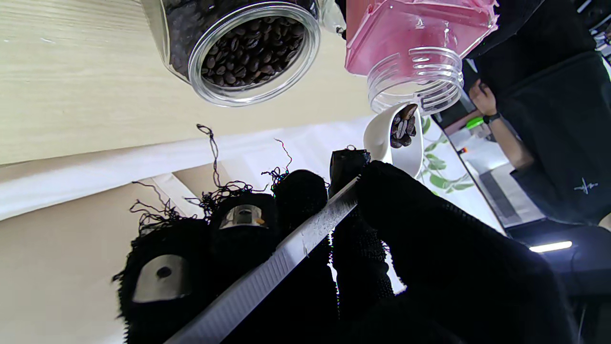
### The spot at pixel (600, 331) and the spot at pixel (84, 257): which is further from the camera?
spot at pixel (600, 331)

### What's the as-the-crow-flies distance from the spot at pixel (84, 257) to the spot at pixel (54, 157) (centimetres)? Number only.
16.1

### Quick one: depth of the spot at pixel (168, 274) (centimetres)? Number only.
6.0

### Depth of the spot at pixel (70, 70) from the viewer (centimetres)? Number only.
27.5

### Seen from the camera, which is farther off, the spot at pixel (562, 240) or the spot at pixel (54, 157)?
spot at pixel (562, 240)

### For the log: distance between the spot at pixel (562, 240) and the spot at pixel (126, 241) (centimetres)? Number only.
453.2

